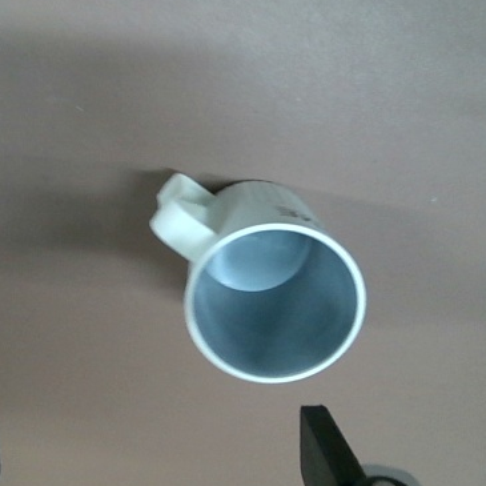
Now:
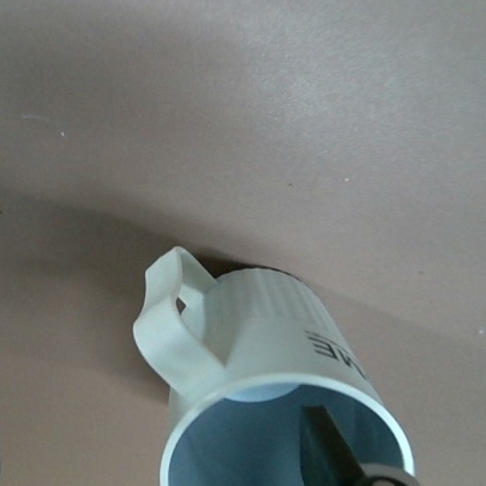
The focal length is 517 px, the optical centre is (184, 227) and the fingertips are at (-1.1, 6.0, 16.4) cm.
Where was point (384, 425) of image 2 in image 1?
[335, 255]
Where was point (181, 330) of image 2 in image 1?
[184, 215]
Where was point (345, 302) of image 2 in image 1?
[318, 196]
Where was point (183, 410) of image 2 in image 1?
[193, 266]
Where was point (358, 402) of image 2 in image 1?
[311, 238]
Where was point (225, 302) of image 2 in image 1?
[219, 205]
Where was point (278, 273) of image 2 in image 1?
[261, 182]
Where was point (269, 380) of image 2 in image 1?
[245, 231]
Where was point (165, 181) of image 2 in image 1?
[166, 131]
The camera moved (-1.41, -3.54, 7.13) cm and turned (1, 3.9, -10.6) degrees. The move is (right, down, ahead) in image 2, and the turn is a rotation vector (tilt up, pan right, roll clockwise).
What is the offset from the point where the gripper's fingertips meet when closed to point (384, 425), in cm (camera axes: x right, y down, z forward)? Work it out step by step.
Match in image 1: (335, 255)
Lens distortion: small
With the camera's turn undone = (335, 255) rotated by (-1, -3.9, 10.6) degrees = (290, 287)
Shift in y = 287 - 425 = -138 px
Pixels from centre = 287 - 227 = 60 px
Depth = (focal length * move down - pixels from centre * move ahead) / shift = (517 * (-3.54) - 60 * 7.13) / (-138) = (-1830.18 - 427.8) / (-138) = -2257.98 / (-138) = 16.4 cm
Right of the camera = (x - centre x) * depth / focal length = (384 - 184) * 16.4 / 517 = 6.3 cm
Down from the camera = (y - centre y) * depth / focal length = (425 - 227) * 16.4 / 517 = 6.3 cm
Offset = (right, down, depth) - fingertips = (6.3, 6.3, 16.4) - (-1.1, 6.0, 16.4) = (7.4, 0.3, 0.0) cm
Between the fingers? no
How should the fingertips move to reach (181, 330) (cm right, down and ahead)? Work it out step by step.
Match in image 1: (184, 215)
Lens distortion: small
With the camera's turn undone = (184, 215) rotated by (-1, -3.9, 10.6) degrees = (150, 221)
Shift in y = 221 - 330 = -109 px
Pixels from centre = 221 - 227 = -6 px
Depth = (focal length * move down - pixels from centre * move ahead) / shift = (517 * (-3.54) - (-6) * 7.13) / (-109) = (-1830.18 - (-42.78)) / (-109) = -1787.4 / (-109) = 16.4 cm
Right of the camera = (x - centre x) * depth / focal length = (181 - 184) * 16.4 / 517 = -0.1 cm
Down from the camera = (y - centre y) * depth / focal length = (330 - 227) * 16.4 / 517 = 3.3 cm
Offset = (right, down, depth) - fingertips = (-0.1, 3.3, 16.4) - (-1.1, 6.0, 16.4) = (1.0, -2.7, 0.0) cm
Between the fingers? no
